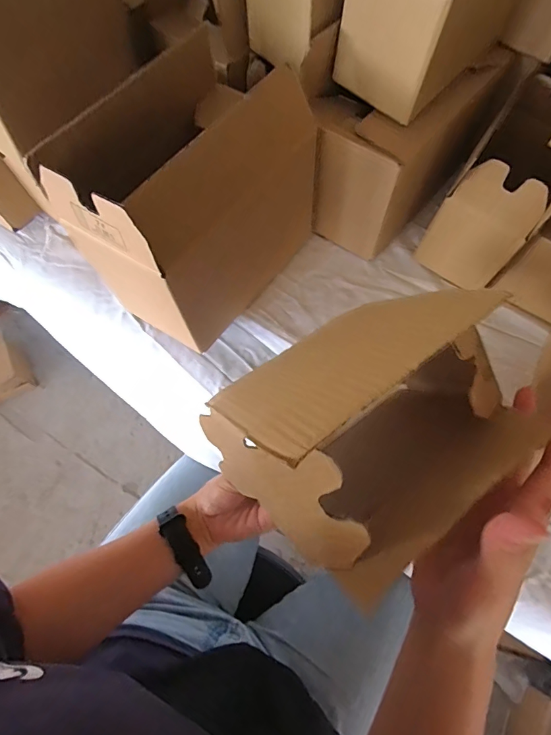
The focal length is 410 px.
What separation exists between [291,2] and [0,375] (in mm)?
1085

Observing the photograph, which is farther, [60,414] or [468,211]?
[60,414]

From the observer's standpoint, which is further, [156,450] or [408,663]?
[156,450]

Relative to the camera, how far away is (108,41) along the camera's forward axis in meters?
0.435

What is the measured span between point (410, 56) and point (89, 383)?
1029 mm

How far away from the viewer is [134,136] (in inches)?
15.98

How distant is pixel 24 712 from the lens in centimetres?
20.9

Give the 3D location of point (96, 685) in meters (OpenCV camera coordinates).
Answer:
(-0.110, 0.196, 0.253)

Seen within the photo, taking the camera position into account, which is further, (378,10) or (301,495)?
(378,10)

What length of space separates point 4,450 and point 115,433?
27.8 cm

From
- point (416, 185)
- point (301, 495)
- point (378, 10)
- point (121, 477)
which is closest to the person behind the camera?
point (301, 495)

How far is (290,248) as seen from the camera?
20.71 inches

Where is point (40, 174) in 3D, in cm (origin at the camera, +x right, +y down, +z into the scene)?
(-19.5, -16.0, 34.0)

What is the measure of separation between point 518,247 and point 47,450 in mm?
1115

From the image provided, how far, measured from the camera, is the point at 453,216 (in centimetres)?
45.9

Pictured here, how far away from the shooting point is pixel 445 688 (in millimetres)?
251

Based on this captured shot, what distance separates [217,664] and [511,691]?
828 millimetres

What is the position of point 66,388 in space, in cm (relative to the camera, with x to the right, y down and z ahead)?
(-56.6, 5.8, 110.9)

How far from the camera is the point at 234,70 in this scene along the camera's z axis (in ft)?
1.558

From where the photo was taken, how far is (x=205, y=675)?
1.224 ft

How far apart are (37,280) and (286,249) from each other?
35.6cm

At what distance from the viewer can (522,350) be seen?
0.514 metres

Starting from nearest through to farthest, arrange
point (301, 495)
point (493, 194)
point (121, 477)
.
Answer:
point (301, 495) → point (493, 194) → point (121, 477)
